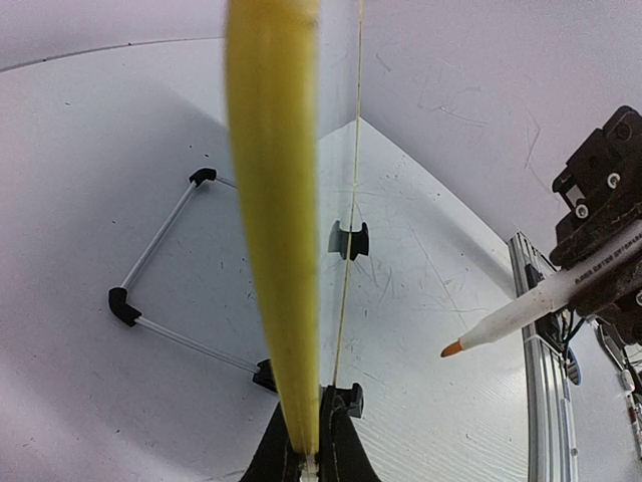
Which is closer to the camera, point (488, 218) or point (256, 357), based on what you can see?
point (256, 357)

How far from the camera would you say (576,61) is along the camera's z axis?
452 millimetres

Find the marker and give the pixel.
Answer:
(522,316)

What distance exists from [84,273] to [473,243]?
1.804 ft

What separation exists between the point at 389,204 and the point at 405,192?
0.07 metres

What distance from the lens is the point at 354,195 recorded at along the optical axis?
425 mm

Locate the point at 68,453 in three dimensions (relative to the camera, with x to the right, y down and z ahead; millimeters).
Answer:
(-125, 112, 118)

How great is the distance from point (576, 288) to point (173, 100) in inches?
16.44

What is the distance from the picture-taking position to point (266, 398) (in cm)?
20.0

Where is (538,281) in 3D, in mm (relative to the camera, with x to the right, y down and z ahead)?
(434, 90, 555)

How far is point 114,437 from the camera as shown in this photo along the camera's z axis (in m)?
0.14

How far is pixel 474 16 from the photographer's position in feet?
1.64

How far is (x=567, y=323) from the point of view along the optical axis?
1.612ft

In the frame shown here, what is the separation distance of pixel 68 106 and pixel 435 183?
604mm

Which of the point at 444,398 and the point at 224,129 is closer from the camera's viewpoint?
the point at 444,398

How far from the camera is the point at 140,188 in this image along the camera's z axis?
0.26m

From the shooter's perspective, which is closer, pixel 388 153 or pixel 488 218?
pixel 388 153

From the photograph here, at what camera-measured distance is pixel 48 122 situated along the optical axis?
24.5 centimetres
